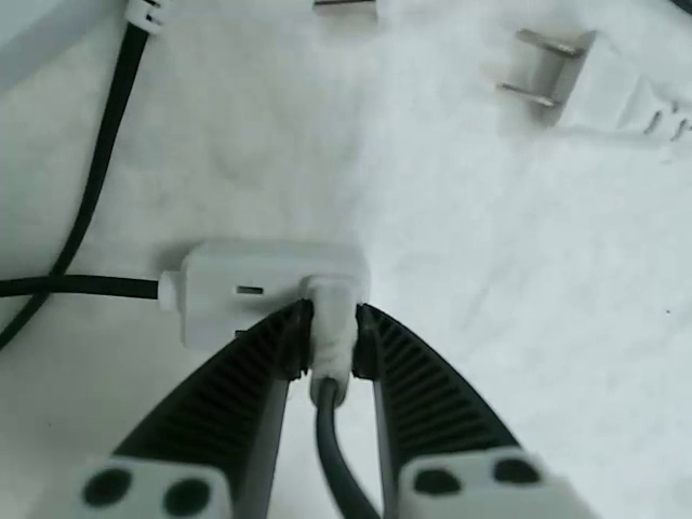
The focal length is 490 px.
Looking at this photo, what's the depth of the outlet socket located at (233, 283) in cm? Roughly is fine. Digits only.
Answer: 13
Give me the range from the camera to the spot at (492, 282). I need it in cm. Roughly is fine. Digits only.
Answer: 13
Checking: how far is the outlet socket located at (233, 283) from the spot at (323, 131) in cm? Roughly is fine. Digits only.
Answer: 5
